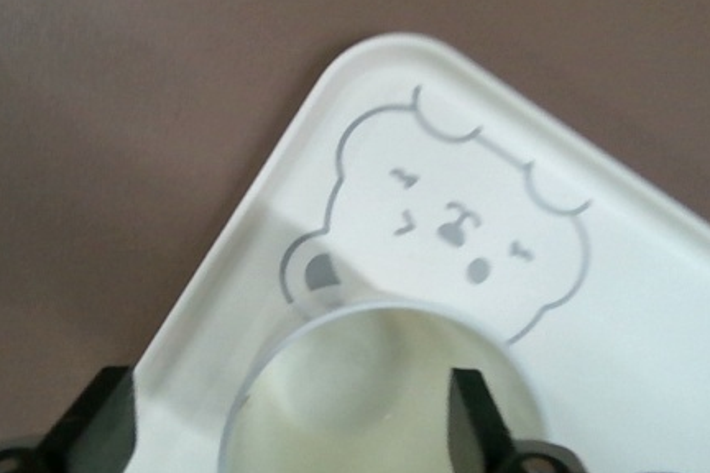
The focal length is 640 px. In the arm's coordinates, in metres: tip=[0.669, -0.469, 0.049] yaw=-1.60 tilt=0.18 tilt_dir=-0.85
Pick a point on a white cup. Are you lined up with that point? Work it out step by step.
White cup: pixel (334, 455)
Going straight down, the gripper lands at: (281, 363)
Gap right in the picture ≈ 0.016 m
Gap up in the picture ≈ -0.031 m
Picture right, in the arm's axes = (cos(yaw), sin(yaw)) = (cos(-1.60), sin(-1.60)) = (-0.029, -1.000)
Picture up, in the arm's axes = (-sin(yaw), cos(yaw)) = (1.000, -0.029)
Move = gap right × picture right + gap up × picture up = 0.016 × (-0.029, -1.000) + (-0.031) × (1.000, -0.029) = (-0.031, -0.015) m
Goal = tip + move = (0.669, -0.469) + (-0.031, -0.015) = (0.638, -0.484) m
Distance to move = √((-0.031)² + (-0.015)²) = 0.034 m
Lined up (within 0.02 m)? 0.034 ≥ 0.02, so no
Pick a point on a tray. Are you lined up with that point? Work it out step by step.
Tray: pixel (671, 353)
Going straight down, the gripper lands at: (281, 363)
Gap right in the picture ≈ 0.143 m
Gap up in the picture ≈ -0.006 m
Picture right, in the arm's axes = (cos(yaw), sin(yaw)) = (cos(-1.60), sin(-1.60)) = (-0.029, -1.000)
Picture up, in the arm's axes = (-sin(yaw), cos(yaw)) = (1.000, -0.029)
Move = gap right × picture right + gap up × picture up = 0.143 × (-0.029, -1.000) + (-0.006) × (1.000, -0.029) = (-0.010, -0.143) m
Goal = tip + move = (0.669, -0.469) + (-0.010, -0.143) = (0.659, -0.612) m
Distance to move = √((-0.010)² + (-0.143)²) = 0.143 m
Lined up (within 0.02 m)? 0.143 ≥ 0.02, so no
